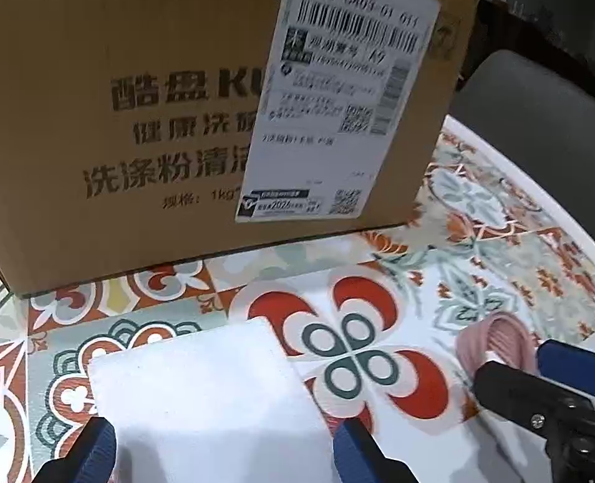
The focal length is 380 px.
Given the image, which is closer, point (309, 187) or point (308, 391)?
point (308, 391)

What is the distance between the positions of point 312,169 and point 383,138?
0.04 m

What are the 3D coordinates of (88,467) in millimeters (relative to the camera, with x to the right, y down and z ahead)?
(-52, 56, 73)

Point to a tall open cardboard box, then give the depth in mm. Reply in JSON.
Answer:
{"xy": [167, 119], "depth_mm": 129}

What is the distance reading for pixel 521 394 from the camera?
0.11 metres

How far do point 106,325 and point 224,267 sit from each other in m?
0.06

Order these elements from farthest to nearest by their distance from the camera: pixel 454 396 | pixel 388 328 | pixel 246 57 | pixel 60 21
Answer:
pixel 388 328 > pixel 454 396 > pixel 246 57 > pixel 60 21

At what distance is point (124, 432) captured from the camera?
0.365ft

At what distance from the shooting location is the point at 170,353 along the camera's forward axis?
0.14 meters

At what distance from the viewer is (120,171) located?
133 millimetres

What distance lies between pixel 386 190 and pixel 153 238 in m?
0.12

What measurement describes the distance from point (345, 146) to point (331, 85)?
0.03 meters

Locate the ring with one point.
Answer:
(498, 341)

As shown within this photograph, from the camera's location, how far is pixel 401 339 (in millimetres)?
169

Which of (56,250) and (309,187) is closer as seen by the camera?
(56,250)

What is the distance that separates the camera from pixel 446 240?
238 mm

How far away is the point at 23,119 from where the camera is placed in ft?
0.33

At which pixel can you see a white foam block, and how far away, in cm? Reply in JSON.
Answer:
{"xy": [223, 444], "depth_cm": 11.6}

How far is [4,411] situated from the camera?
0.10m

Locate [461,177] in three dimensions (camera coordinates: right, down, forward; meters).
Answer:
(0.150, -0.064, 0.325)
